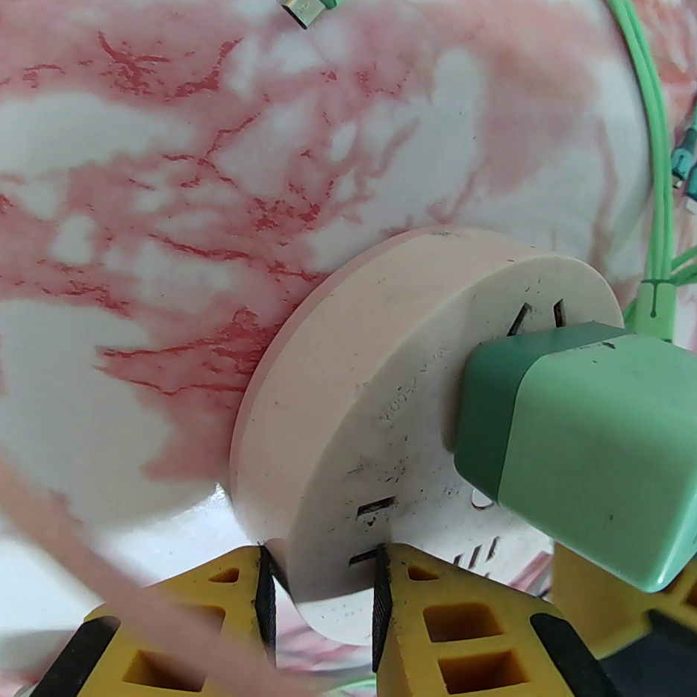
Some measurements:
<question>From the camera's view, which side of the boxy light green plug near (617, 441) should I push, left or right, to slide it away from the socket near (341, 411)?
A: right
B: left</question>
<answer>B</answer>
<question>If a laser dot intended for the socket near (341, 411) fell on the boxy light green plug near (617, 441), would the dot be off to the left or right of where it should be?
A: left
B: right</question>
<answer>B</answer>
